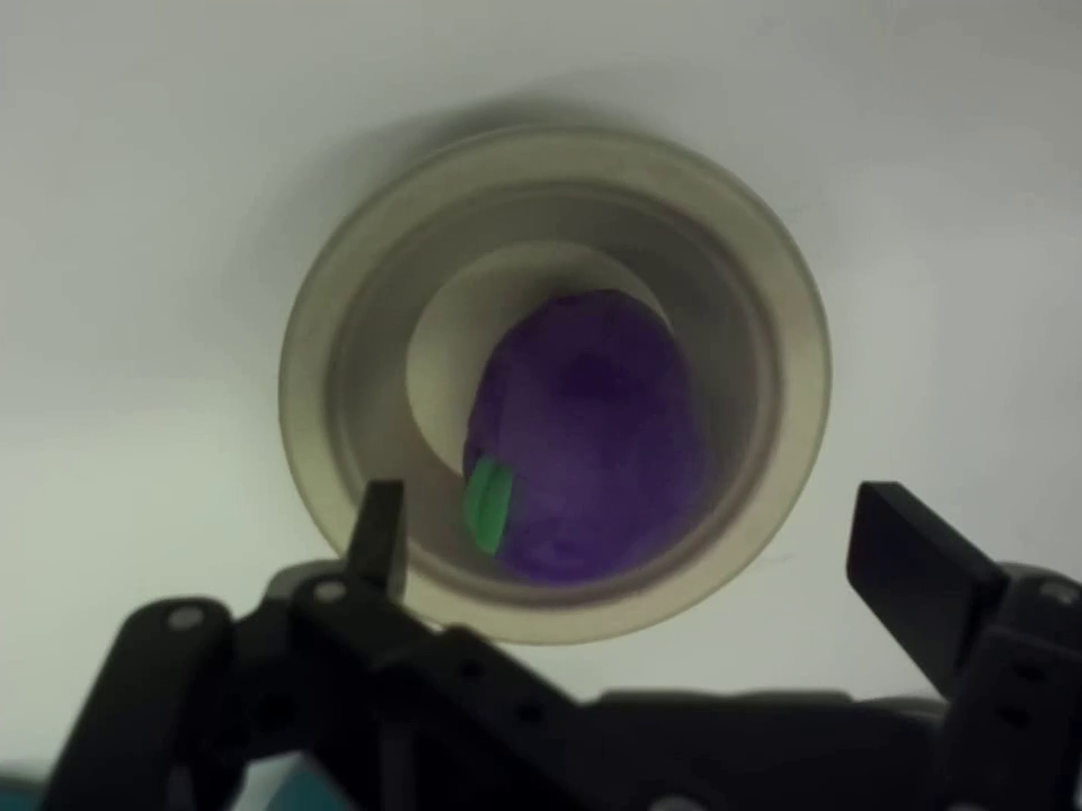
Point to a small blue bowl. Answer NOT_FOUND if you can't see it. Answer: NOT_FOUND
